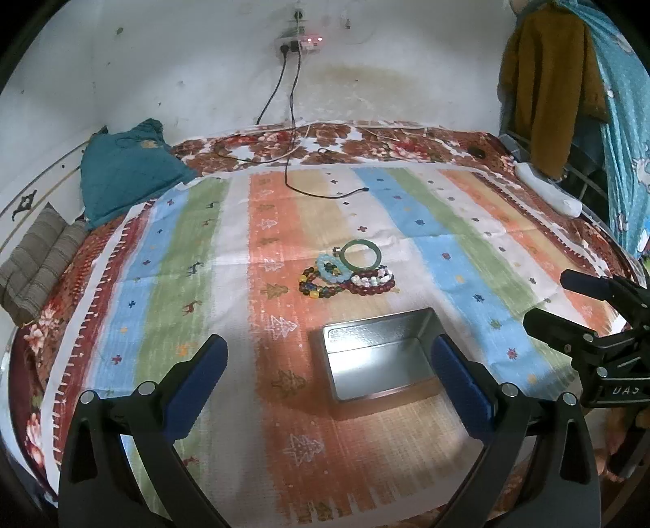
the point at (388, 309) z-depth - 14.6 in
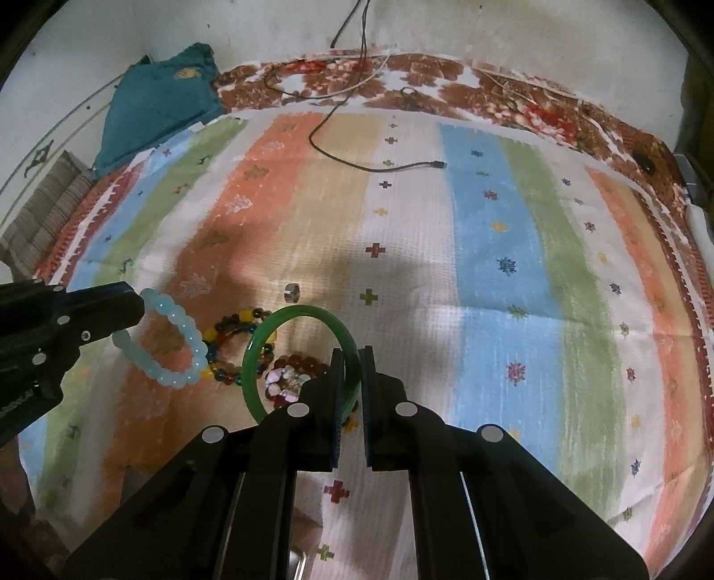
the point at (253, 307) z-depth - 10.0 in
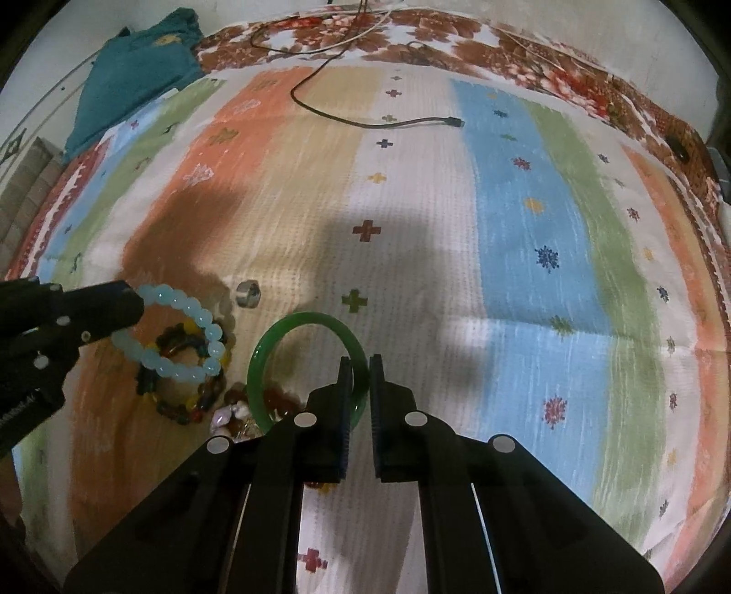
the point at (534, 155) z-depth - 9.6 in
